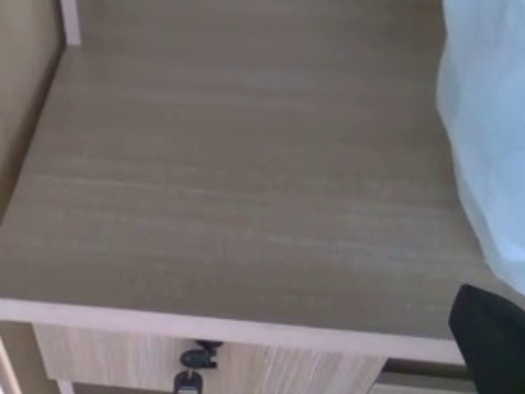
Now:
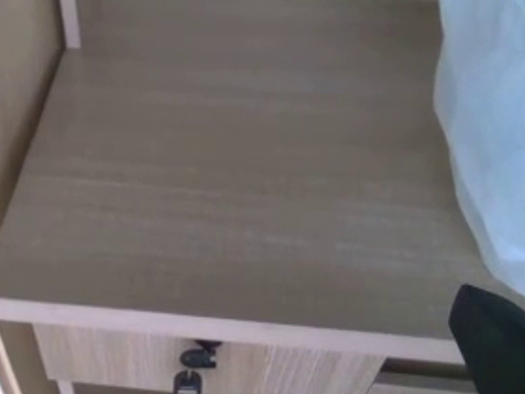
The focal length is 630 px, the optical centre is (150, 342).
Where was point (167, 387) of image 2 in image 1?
[168, 387]
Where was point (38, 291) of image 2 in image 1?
[38, 291]
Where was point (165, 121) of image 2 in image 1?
[166, 119]
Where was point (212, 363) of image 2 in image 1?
[213, 363]
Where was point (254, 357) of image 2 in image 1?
[254, 357]
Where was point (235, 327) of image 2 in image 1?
[236, 327]
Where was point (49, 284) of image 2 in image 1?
[49, 284]
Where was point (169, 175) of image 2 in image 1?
[170, 174]
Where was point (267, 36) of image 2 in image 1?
[268, 34]
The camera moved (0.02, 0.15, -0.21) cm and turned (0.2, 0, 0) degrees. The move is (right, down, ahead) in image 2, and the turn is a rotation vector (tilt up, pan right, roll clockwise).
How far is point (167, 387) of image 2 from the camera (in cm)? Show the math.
In image 1: (168, 387)
Lens distortion: small
Without the rotation = (168, 387) rotated by (-0.2, 0, 0) degrees = (168, 389)
Parallax in y = 389 - 387 = 2 px, too small to triangulate
Depth by eye: about 56.0 cm
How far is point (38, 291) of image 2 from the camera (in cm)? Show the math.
In image 1: (38, 291)
Lens distortion: small
Without the rotation = (38, 291) rotated by (-0.2, 0, 0) degrees = (38, 293)
Parallax in y = 293 - 291 = 2 px, too small to triangulate
Depth by eye: about 45.9 cm
